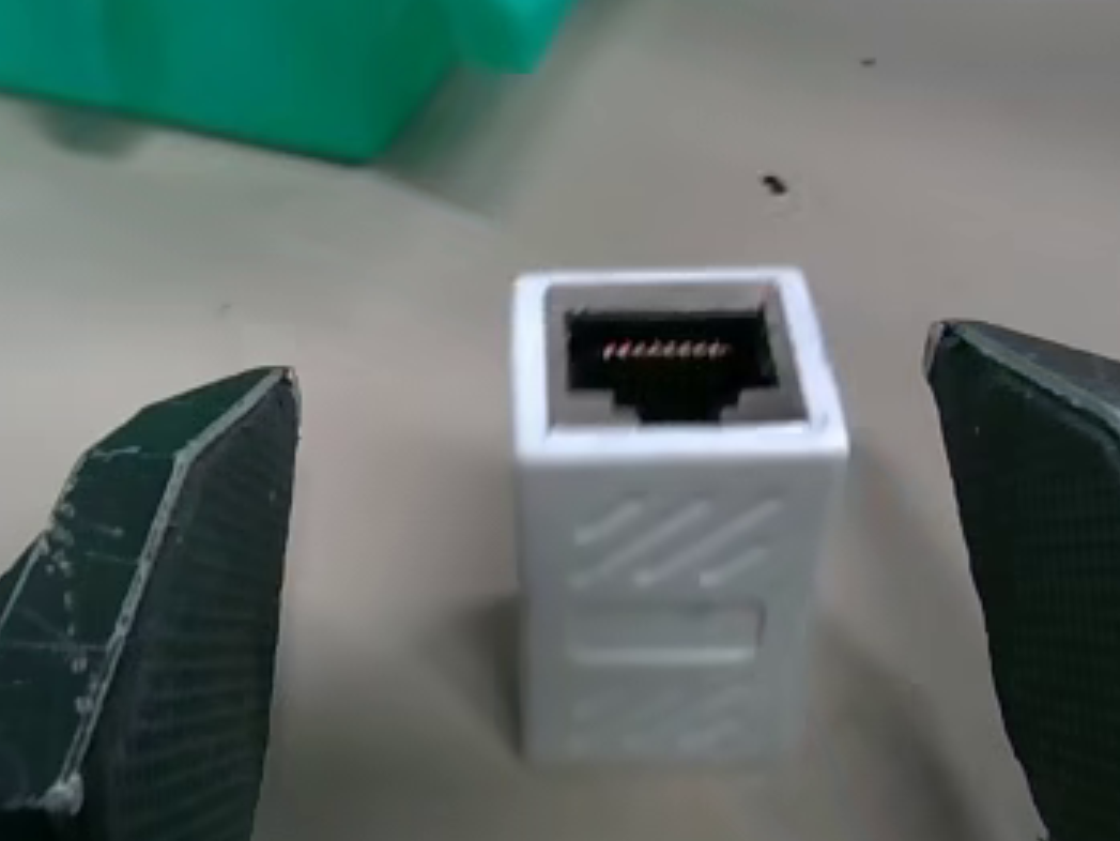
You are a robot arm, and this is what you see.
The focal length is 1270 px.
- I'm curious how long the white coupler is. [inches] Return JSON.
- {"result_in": 1.5}
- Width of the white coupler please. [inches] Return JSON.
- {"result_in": 0.8}
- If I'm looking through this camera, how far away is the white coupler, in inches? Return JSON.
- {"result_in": 3.2}
